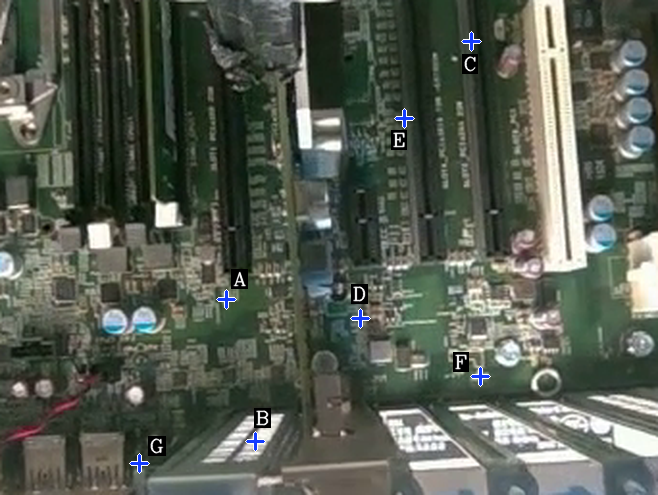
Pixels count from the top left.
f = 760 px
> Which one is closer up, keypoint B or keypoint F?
It's keypoint B.
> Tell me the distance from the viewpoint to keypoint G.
I'd estimate 22.7 cm.
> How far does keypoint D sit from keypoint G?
8.2 cm or so.
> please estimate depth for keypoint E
Keypoint E sits about 24.9 cm away.
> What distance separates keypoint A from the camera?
Estimated at 24.4 cm.
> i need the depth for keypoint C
About 24.9 cm from the camera.
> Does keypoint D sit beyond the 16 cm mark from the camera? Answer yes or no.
Yes
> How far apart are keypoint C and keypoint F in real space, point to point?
Roughly 10.8 cm.
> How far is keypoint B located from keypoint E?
Estimated: 12.3 cm.
